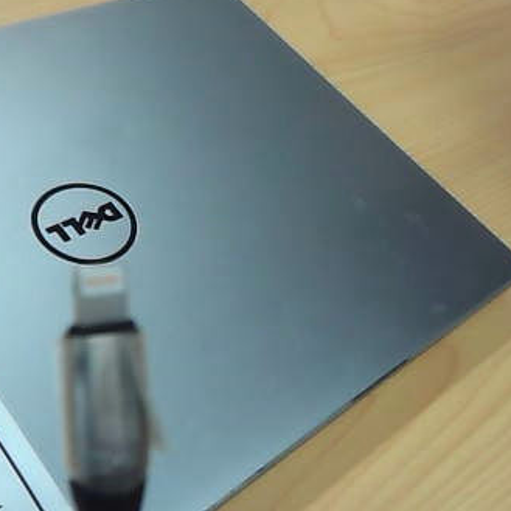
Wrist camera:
If this photo were rotated 180 degrees, would the Dell logo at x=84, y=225 end up left of centre? Answer: no
Suppose the planner flips the frame vertically. Which side, left or right, holds the Dell logo? Answer: left
